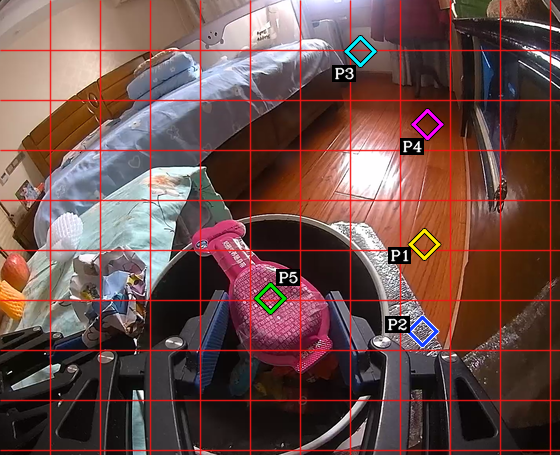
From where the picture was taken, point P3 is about 70 inches away.
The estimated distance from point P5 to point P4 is 58 inches.
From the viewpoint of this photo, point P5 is 4 inches away.
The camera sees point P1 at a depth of 26 inches.
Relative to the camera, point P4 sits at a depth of 44 inches.
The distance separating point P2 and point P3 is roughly 95 inches.
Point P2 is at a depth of 12 inches.
